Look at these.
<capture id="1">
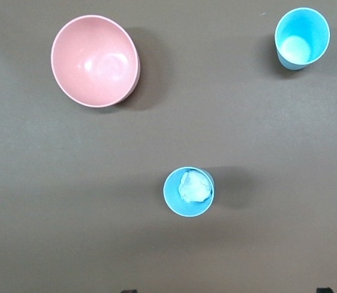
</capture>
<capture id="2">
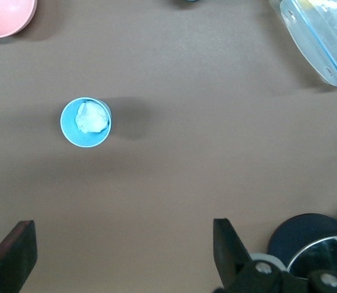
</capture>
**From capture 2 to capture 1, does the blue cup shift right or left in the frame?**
Right.

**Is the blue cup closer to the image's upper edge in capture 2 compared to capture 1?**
Yes.

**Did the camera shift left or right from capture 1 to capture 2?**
Right.

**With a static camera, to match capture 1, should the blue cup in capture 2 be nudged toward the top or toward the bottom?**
Toward the bottom.

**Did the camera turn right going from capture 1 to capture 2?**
Yes.

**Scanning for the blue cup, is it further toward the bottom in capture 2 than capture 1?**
No.

